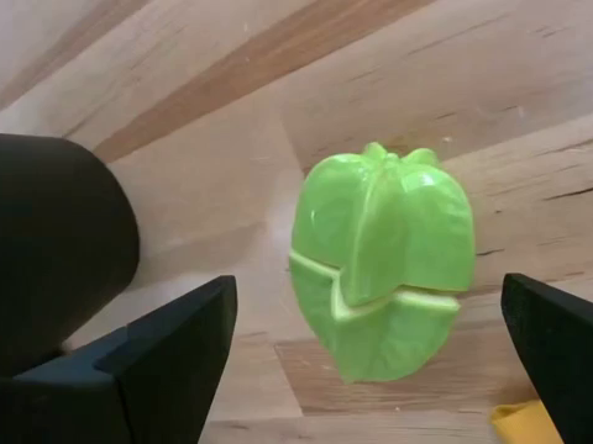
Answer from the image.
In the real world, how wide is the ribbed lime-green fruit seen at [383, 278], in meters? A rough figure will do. Best guess: 0.05 meters.
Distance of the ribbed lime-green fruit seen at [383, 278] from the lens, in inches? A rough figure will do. I'd say 4 inches.
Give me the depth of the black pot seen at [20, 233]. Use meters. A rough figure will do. Depth: 0.13 meters.
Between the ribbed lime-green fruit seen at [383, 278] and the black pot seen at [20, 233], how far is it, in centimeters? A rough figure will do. They're about 12 centimeters apart.
